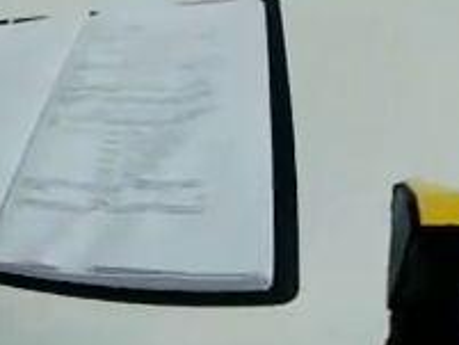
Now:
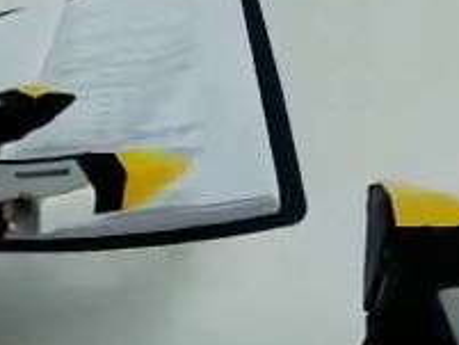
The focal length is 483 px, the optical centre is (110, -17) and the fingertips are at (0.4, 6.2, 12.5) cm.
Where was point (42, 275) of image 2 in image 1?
[27, 311]
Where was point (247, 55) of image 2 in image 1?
[265, 108]
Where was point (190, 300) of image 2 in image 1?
out of view
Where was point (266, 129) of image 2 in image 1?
[271, 194]
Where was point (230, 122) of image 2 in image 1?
[236, 182]
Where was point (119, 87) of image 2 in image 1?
[129, 125]
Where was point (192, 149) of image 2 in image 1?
[193, 209]
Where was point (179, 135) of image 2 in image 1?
[182, 190]
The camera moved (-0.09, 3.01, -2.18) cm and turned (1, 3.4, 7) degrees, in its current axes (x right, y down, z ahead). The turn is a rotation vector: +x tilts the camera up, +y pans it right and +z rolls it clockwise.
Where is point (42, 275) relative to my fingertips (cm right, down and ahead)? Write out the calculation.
Match in image 1: (27, 311)
Lens distortion: too large to triangulate
Depth ≈ 25.8 cm
Right of the camera ≈ -4.2 cm
Down from the camera ≈ 18.1 cm
From the fingertips = (right, down, depth) − fingertips = (-4.2, 18.1, 25.8) − (0.4, 6.2, 12.5) = (-4.6, 11.9, 13.3) cm
Between the fingers? no
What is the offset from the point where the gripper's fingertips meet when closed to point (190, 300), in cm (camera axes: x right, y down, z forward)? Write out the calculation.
Match in image 1: out of view, so can't triangulate
Depth ≈ 21.6 cm
Right of the camera ≈ 4.3 cm
Down from the camera ≈ 17.0 cm
From the fingertips = (right, down, depth) − fingertips = (4.3, 17.0, 21.6) − (0.4, 6.2, 12.5) = (3.9, 10.8, 9.1) cm
Between the fingers? no
